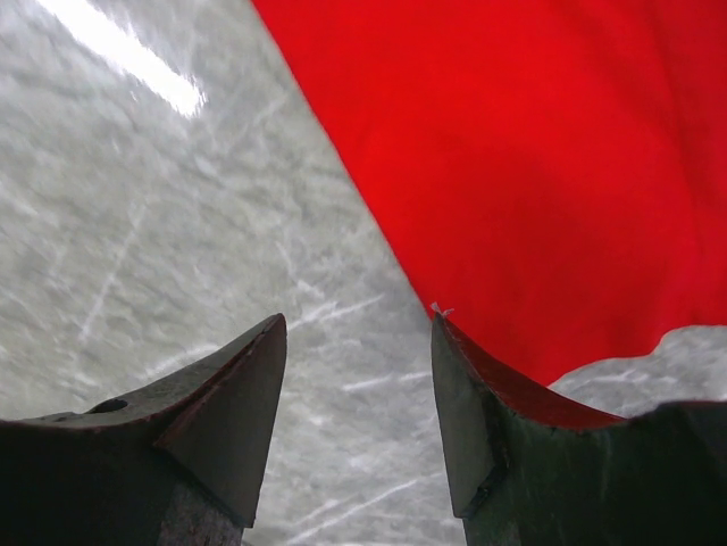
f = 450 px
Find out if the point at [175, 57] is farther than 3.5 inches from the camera yes
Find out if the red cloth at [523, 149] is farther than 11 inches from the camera no
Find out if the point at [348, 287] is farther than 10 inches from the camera no
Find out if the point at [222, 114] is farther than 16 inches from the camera no
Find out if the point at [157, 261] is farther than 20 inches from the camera no
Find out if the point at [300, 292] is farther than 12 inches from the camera no
